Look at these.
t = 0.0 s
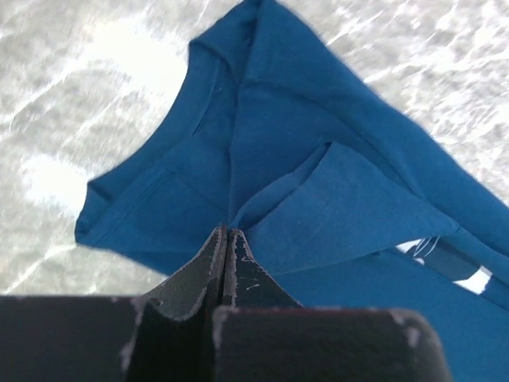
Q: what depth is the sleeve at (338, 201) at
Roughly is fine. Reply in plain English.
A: That's 31 cm.
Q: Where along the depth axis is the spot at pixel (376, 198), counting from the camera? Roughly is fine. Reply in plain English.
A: Somewhere near 31 cm.
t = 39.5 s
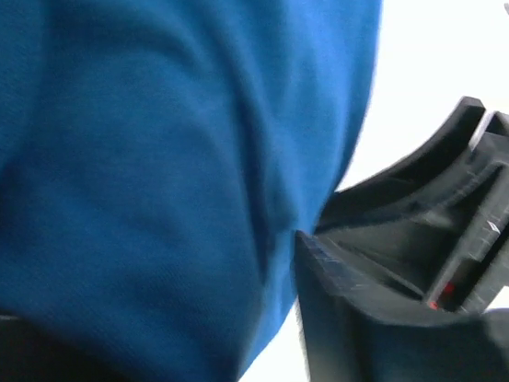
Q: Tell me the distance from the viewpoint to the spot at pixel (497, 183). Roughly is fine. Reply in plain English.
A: Estimated at 13 cm.
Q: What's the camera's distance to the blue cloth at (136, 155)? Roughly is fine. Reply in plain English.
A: 9 cm.
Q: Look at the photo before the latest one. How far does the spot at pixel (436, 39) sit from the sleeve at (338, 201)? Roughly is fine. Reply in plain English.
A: roughly 17 cm
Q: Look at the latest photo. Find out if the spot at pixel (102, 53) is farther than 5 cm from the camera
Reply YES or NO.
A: YES
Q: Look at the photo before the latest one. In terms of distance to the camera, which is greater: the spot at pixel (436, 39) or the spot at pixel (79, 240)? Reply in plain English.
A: The spot at pixel (436, 39) sits farther back.
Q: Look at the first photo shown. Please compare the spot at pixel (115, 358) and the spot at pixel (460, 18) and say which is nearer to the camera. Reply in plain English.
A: I'd say the spot at pixel (115, 358).
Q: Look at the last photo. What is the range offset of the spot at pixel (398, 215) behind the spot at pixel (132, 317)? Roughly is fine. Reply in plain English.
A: Something like 8 cm.
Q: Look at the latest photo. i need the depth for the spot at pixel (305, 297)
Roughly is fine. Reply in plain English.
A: Around 11 cm.
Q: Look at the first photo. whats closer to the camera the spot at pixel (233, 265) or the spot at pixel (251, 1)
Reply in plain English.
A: The spot at pixel (233, 265) is closer to the camera.
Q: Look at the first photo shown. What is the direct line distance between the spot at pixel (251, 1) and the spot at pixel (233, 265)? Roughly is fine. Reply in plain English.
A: Around 24 cm.
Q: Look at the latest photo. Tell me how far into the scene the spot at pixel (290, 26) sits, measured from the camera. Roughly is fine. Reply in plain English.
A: Maybe 12 cm.
